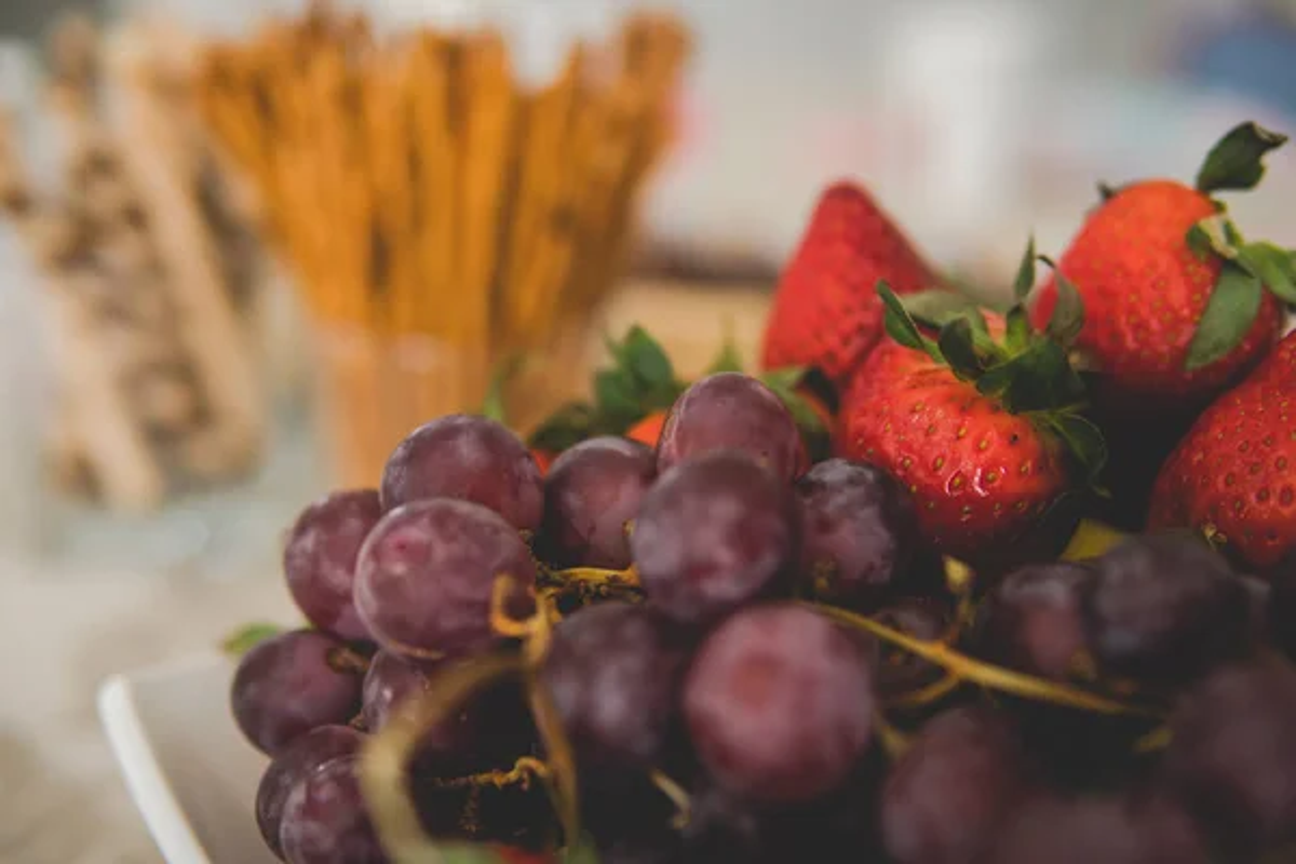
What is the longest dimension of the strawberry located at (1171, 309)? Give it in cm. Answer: It comes to about 5.4 cm.
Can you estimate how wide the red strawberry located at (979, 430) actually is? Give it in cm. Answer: About 2.9 cm across.
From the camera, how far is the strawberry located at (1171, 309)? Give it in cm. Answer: 22.4 cm from the camera.
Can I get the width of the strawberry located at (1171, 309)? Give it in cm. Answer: Best guess: 3.1 cm.
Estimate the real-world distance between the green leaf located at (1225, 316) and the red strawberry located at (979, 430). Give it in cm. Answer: It comes to 4.0 cm.
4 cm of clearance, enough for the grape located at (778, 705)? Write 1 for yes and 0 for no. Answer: 1
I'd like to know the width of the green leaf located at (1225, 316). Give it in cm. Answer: Close to 0.6 cm.
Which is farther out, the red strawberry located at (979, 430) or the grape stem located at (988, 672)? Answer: The more distant is the red strawberry.
